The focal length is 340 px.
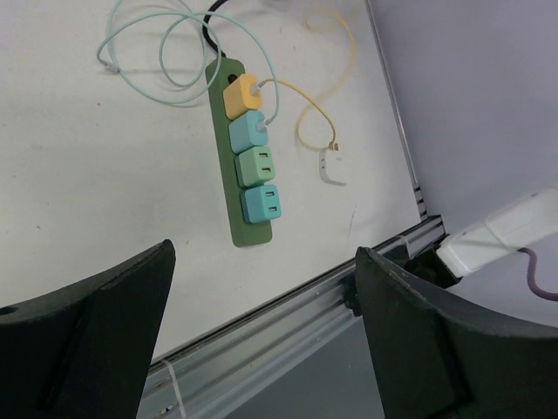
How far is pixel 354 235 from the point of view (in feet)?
1.983

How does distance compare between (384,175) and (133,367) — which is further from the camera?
(384,175)

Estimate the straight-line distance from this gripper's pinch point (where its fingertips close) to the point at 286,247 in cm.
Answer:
35.5

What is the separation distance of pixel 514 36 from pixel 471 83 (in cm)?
10.1

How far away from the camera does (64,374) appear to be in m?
0.074

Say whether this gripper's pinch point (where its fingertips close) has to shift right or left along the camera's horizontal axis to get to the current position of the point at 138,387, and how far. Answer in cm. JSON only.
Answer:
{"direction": "left", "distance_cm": 4.1}

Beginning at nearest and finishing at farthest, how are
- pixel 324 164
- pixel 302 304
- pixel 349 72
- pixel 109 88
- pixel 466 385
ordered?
1. pixel 466 385
2. pixel 109 88
3. pixel 302 304
4. pixel 324 164
5. pixel 349 72

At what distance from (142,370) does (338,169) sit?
19.94 inches

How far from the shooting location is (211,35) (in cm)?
47.1

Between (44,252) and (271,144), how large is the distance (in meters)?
0.319

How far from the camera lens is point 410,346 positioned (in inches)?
3.46

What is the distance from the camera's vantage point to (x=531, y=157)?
65.2 cm

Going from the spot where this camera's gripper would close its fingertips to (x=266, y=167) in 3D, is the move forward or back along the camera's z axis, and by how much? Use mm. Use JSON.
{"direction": "forward", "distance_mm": 251}

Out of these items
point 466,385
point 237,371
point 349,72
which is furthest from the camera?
point 349,72

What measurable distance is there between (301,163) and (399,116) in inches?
14.98

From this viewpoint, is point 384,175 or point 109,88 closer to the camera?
point 109,88

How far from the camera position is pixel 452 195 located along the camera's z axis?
30.62 inches

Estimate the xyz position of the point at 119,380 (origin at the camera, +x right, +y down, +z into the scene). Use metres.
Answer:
(-0.047, 0.050, 0.100)

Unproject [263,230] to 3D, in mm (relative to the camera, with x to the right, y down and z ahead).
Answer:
(-18, 24, 443)

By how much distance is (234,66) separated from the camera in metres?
0.452

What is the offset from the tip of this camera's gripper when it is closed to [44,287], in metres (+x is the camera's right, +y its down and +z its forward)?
(-0.211, 0.053, 0.164)

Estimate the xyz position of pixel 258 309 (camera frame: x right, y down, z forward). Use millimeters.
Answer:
(-26, 133, 466)

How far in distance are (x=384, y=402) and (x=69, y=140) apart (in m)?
0.365

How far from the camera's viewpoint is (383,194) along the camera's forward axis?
68.0cm

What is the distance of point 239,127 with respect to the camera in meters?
0.413

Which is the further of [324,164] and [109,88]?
[324,164]

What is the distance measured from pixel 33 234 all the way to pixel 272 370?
323mm
